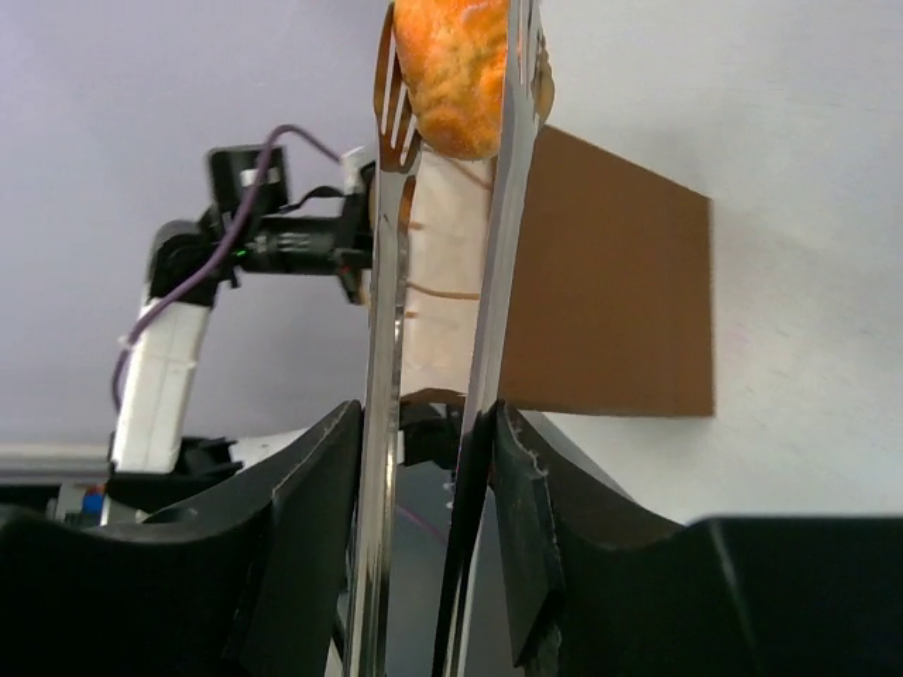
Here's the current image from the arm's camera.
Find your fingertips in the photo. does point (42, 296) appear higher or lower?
Higher.
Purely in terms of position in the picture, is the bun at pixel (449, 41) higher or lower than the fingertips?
Higher.
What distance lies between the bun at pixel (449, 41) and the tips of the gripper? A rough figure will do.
10 centimetres.
